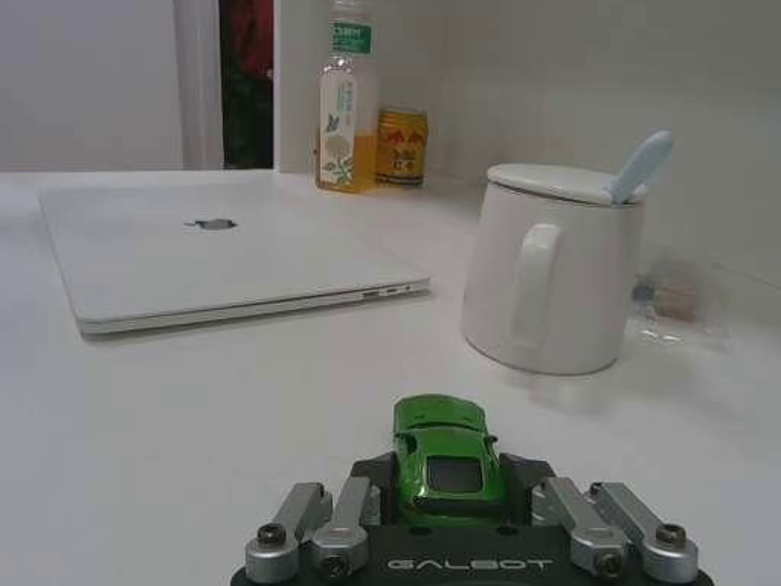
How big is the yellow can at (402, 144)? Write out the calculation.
Actual size ≈ 8.4 cm
Edges: (400, 183), (404, 108)
Apparent size = sqrt((404 - 400)^2 + (183 - 108)^2) = 75 px
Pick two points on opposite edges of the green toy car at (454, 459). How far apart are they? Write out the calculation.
Actual size ≈ 3.3 cm
Edges: (399, 463), (496, 457)
Apparent size = sqrt((496 - 399)^2 + (463 - 457)^2) = 97 px
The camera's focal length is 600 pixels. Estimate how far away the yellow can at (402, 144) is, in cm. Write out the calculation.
Distance = focal length * actual size / apparent size = 600 * 8.4 / 75 = 67.2 cm
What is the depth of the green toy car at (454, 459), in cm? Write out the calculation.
Distance = focal length * actual size / apparent size = 600 * 3.3 / 97 = 20.4 cm
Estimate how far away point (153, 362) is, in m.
0.287
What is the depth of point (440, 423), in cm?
22.5
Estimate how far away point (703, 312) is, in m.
0.423
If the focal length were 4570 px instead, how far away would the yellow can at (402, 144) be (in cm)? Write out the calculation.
Distance = focal length * actual size / apparent size = 4570 * 8.4 / 75 = 511.8 cm
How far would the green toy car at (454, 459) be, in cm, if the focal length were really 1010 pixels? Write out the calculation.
Distance = focal length * actual size / apparent size = 1010 * 3.3 / 97 = 34.4 cm
